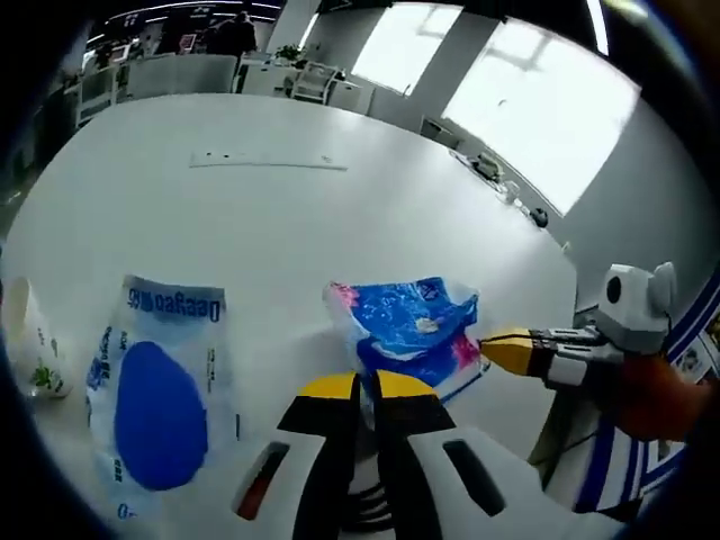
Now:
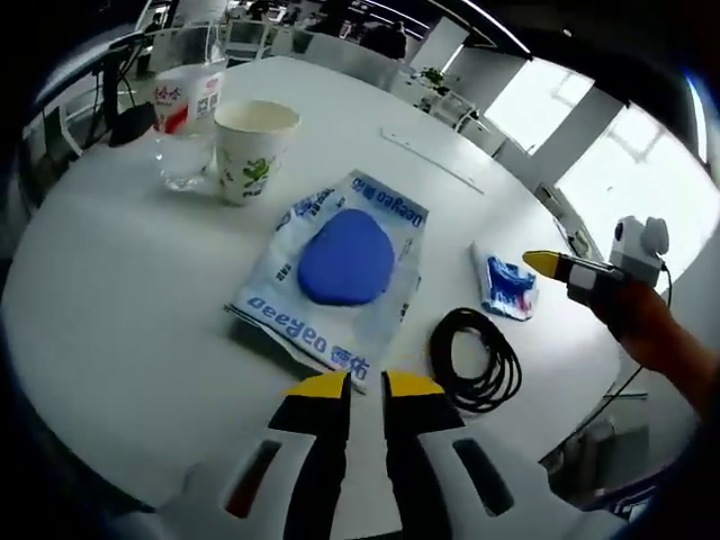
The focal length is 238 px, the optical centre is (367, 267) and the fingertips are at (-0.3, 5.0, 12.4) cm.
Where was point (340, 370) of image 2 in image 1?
out of view
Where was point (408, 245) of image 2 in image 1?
[212, 363]
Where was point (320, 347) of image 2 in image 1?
out of view
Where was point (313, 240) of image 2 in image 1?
[116, 417]
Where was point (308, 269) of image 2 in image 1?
[128, 457]
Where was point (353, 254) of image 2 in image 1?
[154, 417]
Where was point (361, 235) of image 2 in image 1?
[154, 379]
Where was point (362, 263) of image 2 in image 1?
[166, 425]
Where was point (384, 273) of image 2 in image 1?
[199, 420]
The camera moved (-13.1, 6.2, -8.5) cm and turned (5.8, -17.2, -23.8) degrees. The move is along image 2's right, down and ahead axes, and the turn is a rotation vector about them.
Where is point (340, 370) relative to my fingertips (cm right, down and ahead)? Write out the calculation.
Same point in image 1: out of view, so can't triangulate
Depth by eye ≈ 13.5 cm
Right of the camera ≈ -1.6 cm
Down from the camera ≈ 6.3 cm
Offset = (right, down, depth) - fingertips = (-1.6, 6.3, 13.5) - (-0.3, 5.0, 12.4) = (-1.3, 1.3, 1.1) cm
Between the fingers? maybe
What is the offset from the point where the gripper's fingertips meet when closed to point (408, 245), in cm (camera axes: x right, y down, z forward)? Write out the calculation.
Same point in image 1: (212, 363)
Lens distortion: too large to triangulate
Depth by eye ≈ 24.4 cm
Right of the camera ≈ 4.4 cm
Down from the camera ≈ -2.3 cm
Offset = (right, down, depth) - fingertips = (4.4, -2.3, 24.4) - (-0.3, 5.0, 12.4) = (4.7, -7.3, 12.0) cm
Between the fingers? no
